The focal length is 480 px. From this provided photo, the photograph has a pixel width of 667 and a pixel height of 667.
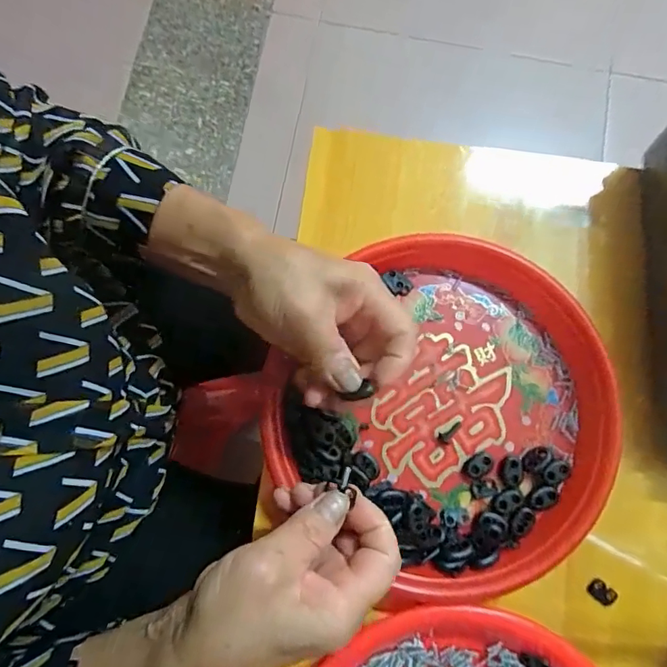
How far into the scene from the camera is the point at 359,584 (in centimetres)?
22.9

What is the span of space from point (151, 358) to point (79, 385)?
134mm

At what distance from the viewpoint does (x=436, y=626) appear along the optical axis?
312 millimetres

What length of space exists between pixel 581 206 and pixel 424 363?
0.692 feet

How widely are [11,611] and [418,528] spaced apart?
0.23 m

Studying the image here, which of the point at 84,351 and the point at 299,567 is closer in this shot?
the point at 299,567

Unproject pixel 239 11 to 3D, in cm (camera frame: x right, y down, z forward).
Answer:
(-20.0, -68.7, 99.7)

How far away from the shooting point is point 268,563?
219 millimetres

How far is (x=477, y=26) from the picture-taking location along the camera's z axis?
1761 mm

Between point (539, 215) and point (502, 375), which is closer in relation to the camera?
point (502, 375)

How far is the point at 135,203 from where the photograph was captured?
0.968 feet

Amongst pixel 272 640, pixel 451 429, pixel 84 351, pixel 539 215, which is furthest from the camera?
pixel 539 215

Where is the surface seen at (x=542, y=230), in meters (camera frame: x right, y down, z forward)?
(0.192, -0.094, 0.434)

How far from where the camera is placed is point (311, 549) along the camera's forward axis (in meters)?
0.23

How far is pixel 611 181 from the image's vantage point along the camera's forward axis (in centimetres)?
39.4

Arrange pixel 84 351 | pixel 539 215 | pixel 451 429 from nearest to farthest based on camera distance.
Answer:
1. pixel 84 351
2. pixel 451 429
3. pixel 539 215

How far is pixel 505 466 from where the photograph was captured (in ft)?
1.09

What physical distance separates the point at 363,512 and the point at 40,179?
0.28m

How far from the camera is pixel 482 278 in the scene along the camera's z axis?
35.8cm

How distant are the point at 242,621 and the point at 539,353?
26.3cm

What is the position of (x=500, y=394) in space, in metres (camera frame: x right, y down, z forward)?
(0.121, 0.044, 0.347)

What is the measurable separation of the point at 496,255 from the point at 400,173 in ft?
0.42
